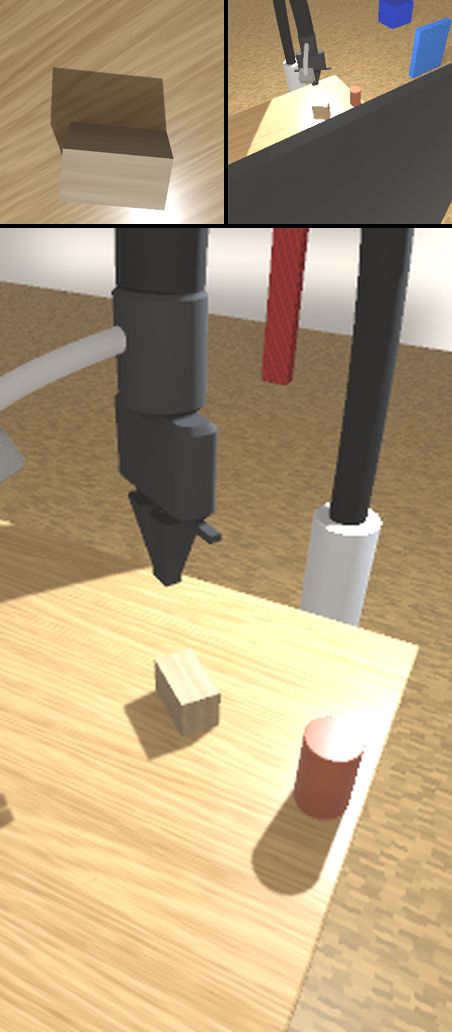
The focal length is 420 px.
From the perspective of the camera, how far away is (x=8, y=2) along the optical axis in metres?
0.25

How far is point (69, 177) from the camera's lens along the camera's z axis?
24.5 cm

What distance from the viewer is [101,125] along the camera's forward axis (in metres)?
0.27

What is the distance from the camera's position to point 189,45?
0.26 m

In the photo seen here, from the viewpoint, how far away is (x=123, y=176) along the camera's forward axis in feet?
0.80

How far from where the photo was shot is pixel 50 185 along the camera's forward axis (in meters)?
0.29

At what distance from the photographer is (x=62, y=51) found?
0.846 feet
